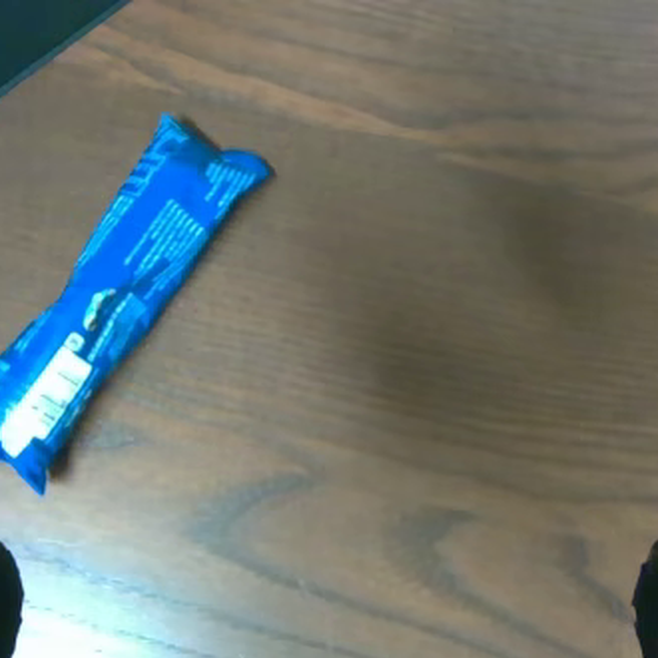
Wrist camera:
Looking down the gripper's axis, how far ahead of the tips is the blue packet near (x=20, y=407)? 161 mm
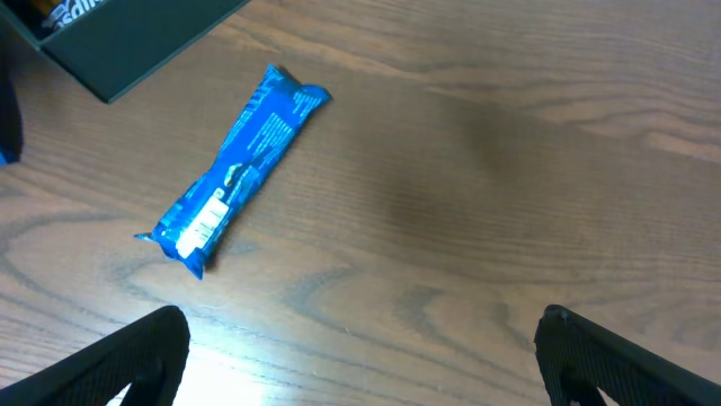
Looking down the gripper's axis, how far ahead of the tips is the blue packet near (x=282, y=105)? 218 mm
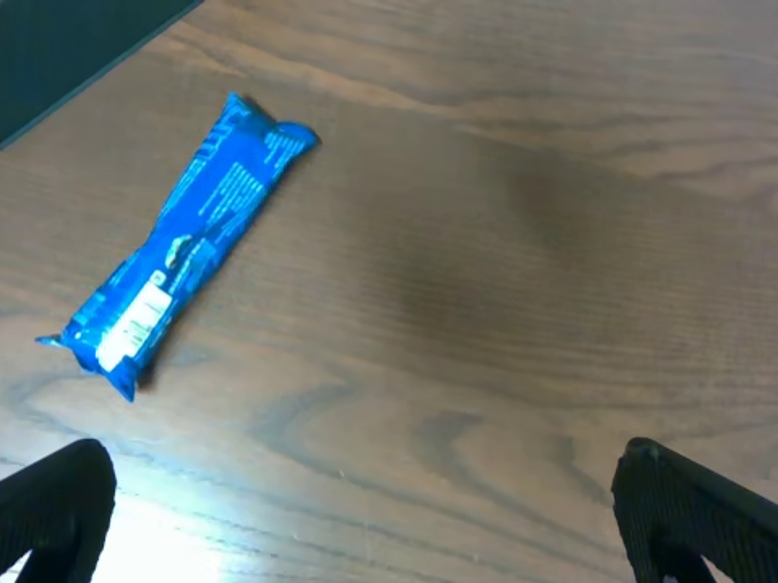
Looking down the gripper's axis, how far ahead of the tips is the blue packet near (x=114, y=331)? 161 mm
